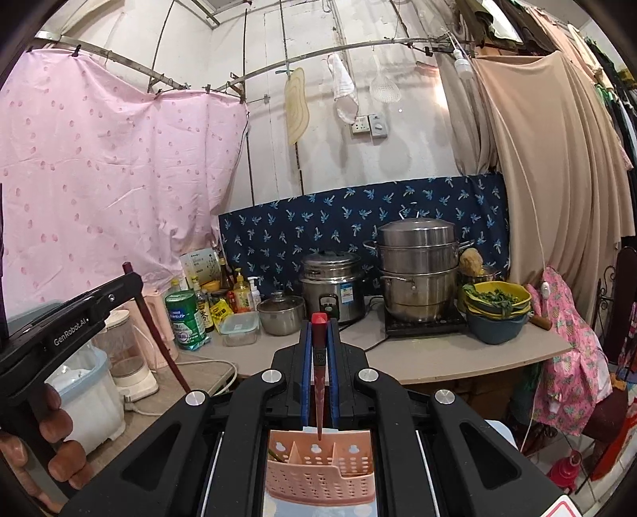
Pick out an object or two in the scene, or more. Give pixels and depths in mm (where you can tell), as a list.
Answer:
- bright red chopstick [319,382]
- rice cooker [333,286]: 876 mm
- pink holder [321,477]: 245 mm
- counter [458,358]: 586 mm

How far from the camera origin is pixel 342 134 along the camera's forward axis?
3.666ft

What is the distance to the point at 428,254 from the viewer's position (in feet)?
2.25

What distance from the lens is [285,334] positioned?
90.0cm

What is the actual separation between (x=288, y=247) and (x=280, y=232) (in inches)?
3.26

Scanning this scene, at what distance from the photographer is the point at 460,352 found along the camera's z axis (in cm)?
61.1

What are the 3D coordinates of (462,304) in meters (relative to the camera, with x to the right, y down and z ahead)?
(0.503, 0.133, 0.763)

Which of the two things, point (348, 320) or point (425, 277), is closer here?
point (425, 277)

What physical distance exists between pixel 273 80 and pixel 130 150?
894 mm

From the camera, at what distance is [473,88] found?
2.466 ft

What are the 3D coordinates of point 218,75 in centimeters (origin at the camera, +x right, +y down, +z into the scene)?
(-60.6, -114.0, 104.4)

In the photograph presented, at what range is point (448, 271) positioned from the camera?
0.70 meters

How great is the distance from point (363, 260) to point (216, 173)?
0.85 meters

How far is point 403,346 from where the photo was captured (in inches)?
28.05

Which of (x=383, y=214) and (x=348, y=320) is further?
(x=383, y=214)

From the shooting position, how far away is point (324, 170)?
3.852 ft

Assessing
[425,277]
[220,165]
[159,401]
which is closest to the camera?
[159,401]

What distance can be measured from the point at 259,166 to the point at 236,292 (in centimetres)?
68.3
